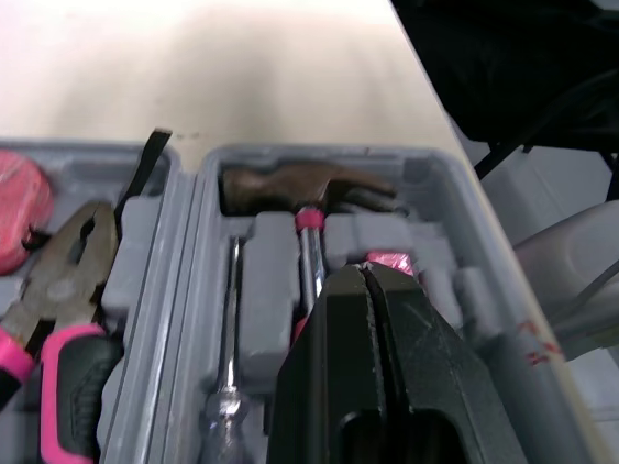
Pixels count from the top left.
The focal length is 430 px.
**How far would I have to move to get from pixel (x=582, y=126) to pixel (x=500, y=245) in a straight line in cm?**
79.1

**I wonder if pixel (x=500, y=245) is further away from the camera than pixel (x=460, y=32).**
No

**Under 8 cm from the camera, pixel (x=123, y=188)?**
No

**is the camera less than 40 cm away from pixel (x=434, y=154)**
Yes

**what is distance of pixel (x=582, y=126) to the camera
In cm, please.**
79.1

**Figure out the depth difference between pixel (x=437, y=124) and the closer pixel (x=80, y=322)
In cm, please.**
10.4

